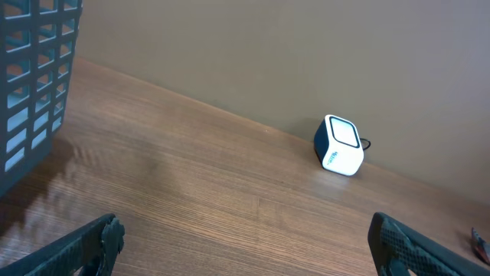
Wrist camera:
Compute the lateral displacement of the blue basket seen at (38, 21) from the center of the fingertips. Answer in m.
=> 0.157 metres left
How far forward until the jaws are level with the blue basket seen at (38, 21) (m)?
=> 0.135 metres
